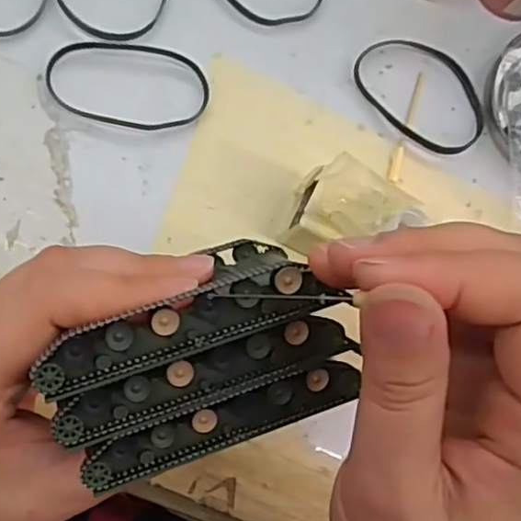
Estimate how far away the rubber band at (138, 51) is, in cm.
28.9
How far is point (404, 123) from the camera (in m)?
0.31
